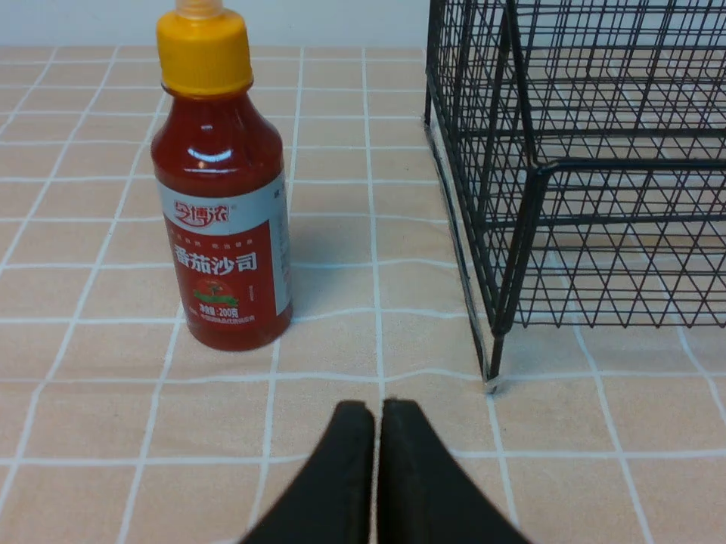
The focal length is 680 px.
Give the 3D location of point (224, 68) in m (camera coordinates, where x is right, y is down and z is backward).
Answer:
(-0.047, -0.069, -0.233)

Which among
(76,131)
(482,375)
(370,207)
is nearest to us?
(482,375)

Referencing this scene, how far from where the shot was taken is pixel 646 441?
0.28m

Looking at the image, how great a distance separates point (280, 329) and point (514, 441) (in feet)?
0.37

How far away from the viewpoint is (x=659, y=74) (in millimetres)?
531

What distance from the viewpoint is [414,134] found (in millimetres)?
458

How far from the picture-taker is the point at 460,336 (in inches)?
12.51

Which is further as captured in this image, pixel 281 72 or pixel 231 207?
pixel 281 72

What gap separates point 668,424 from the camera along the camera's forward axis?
0.28 m

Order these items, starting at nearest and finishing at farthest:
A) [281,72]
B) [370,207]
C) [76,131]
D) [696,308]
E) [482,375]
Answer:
[482,375] → [696,308] → [370,207] → [76,131] → [281,72]

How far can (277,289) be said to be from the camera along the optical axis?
0.30 metres

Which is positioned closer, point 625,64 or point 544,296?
point 544,296

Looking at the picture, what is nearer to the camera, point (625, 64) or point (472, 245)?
point (472, 245)

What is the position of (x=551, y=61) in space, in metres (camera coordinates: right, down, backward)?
(0.147, -0.165, -0.537)

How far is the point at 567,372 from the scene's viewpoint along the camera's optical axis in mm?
302

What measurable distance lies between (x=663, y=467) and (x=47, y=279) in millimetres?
294

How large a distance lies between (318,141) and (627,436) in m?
0.27

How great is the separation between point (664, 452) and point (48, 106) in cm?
43.5

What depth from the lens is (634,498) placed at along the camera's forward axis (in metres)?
0.26

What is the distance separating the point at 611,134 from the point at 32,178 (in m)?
0.36

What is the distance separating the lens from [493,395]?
0.29 meters

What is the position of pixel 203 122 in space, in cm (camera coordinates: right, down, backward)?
(-5.7, -5.3, -24.3)

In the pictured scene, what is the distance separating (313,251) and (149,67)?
0.25m
